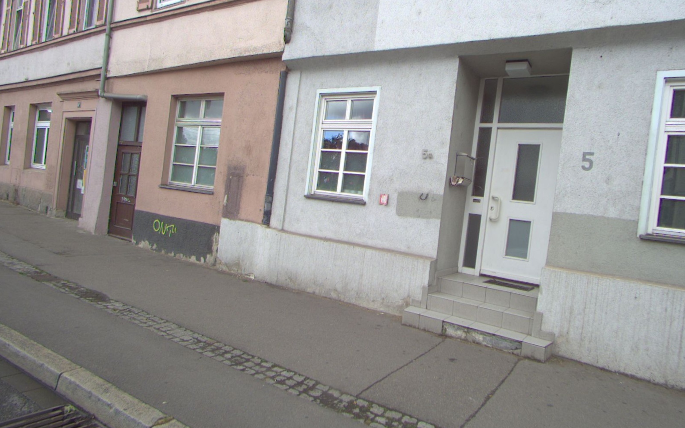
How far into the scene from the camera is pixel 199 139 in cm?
864

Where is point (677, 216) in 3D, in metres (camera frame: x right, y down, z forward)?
(3.42, 0.02, 4.13)

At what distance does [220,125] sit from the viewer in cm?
830

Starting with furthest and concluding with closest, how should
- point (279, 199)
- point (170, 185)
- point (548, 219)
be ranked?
point (170, 185) > point (279, 199) > point (548, 219)

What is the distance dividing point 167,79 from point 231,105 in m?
2.08

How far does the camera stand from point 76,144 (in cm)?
1174

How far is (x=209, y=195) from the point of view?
320 inches

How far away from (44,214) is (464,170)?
11538 millimetres

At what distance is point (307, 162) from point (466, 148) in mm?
2532

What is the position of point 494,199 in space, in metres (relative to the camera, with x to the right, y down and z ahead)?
(2.23, -0.20, 6.08)

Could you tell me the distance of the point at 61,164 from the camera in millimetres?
11575

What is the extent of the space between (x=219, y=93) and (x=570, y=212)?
6.40m

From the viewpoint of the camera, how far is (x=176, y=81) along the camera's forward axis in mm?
8847

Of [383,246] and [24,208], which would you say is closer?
[383,246]

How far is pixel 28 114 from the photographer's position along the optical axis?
1317 centimetres

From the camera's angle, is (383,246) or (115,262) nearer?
(383,246)

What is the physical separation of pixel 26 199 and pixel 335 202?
10.9m

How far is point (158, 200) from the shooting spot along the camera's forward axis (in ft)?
29.4

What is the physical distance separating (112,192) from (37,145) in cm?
500

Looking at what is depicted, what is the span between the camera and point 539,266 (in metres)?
5.66

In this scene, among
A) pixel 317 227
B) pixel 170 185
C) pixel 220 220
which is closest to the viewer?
pixel 317 227

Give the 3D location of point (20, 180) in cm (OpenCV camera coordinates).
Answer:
(-955, -96, 1329)
